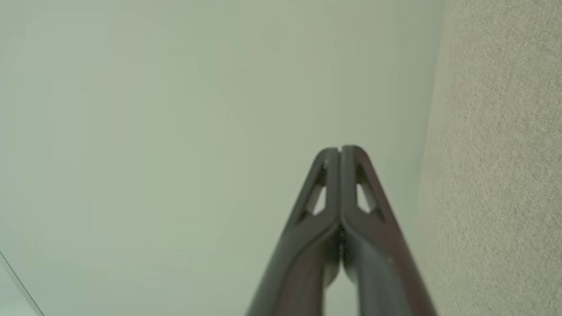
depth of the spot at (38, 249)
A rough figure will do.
106 cm
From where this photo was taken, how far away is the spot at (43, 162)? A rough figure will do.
90 cm
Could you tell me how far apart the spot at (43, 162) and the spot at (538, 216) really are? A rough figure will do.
92 cm
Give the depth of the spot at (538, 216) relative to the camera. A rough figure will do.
22 cm
